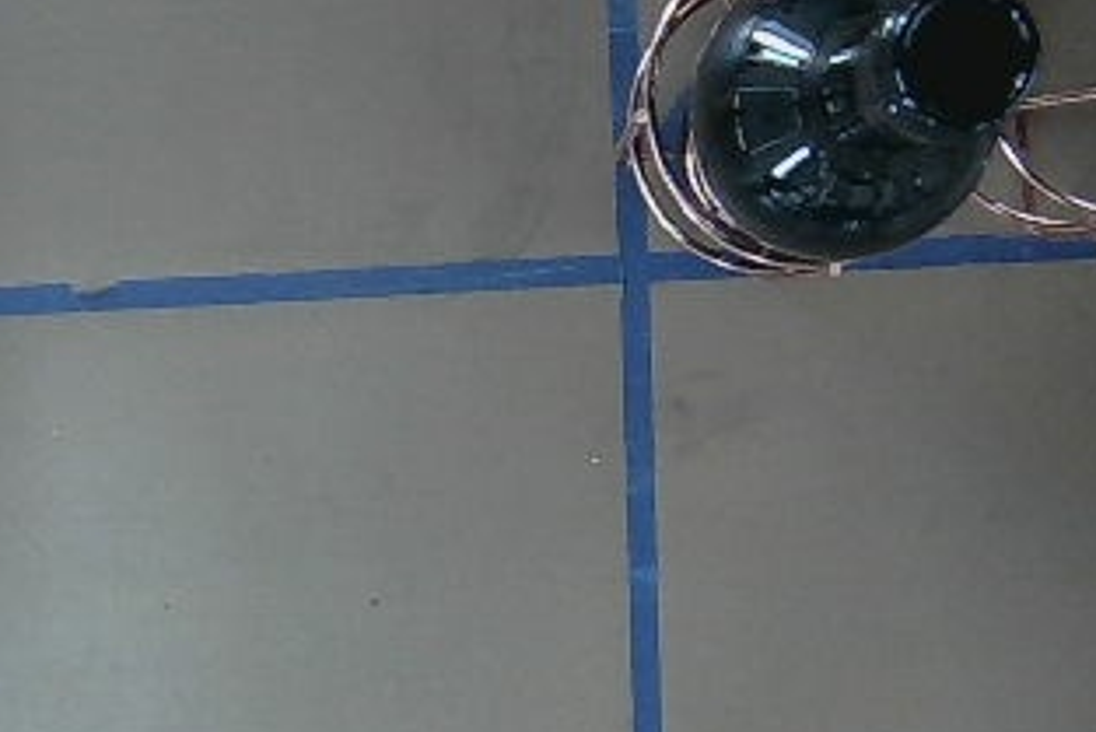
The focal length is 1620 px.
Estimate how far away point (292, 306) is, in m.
0.547
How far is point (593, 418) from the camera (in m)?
0.548
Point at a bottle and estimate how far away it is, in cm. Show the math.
Location: (821, 75)
Opposite edges: (712, 32), (982, 167)
Apparent size = √((982 − 712)² + (167 − 32)²) = 302 px
Actual size ≈ 7.0 cm
Depth = focal length × actual size ÷ apparent size = 1620 × 7.0 ÷ 302 = 37.5 cm
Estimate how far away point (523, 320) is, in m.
0.544
